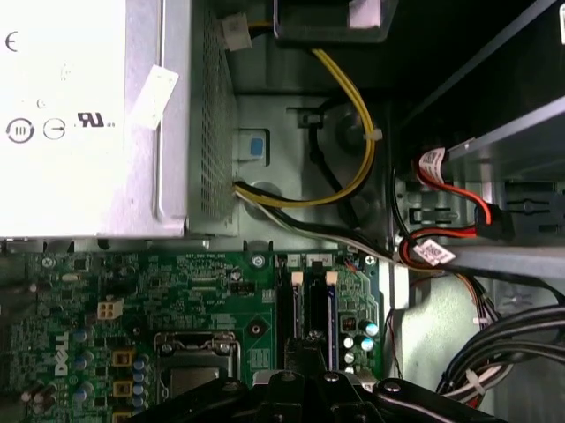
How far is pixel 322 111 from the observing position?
244mm

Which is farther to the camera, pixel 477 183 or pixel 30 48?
pixel 477 183

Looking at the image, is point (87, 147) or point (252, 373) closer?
point (87, 147)

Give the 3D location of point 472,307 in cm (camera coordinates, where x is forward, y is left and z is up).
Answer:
(24.9, -13.7, -6.5)

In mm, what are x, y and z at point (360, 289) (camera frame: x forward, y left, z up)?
(229, -52, -48)

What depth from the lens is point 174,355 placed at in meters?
0.217

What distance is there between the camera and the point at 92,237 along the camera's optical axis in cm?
8.6

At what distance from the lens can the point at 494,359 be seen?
177mm

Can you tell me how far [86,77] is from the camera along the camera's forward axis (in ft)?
0.283

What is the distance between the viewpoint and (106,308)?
209mm

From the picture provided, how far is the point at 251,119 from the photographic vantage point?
0.800ft

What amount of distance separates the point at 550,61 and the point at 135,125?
0.129 m

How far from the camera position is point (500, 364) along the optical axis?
174 mm

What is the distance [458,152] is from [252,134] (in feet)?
0.439

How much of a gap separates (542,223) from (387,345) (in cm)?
13.8

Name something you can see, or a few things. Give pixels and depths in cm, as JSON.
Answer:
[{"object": "cpu socket", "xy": [190, 380], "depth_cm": 21.4}]

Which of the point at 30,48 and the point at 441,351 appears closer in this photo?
the point at 30,48

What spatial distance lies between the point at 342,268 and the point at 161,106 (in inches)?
6.71
